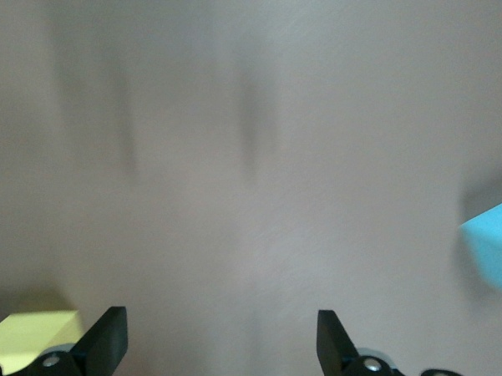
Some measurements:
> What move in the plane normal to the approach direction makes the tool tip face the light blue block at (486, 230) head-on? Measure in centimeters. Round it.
Right by 20 centimetres; up by 3 centimetres.
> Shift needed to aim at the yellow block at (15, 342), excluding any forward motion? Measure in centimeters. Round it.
Left by 17 centimetres; down by 5 centimetres.
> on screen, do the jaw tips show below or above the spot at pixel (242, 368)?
Above.
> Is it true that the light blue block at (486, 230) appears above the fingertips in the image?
Yes.
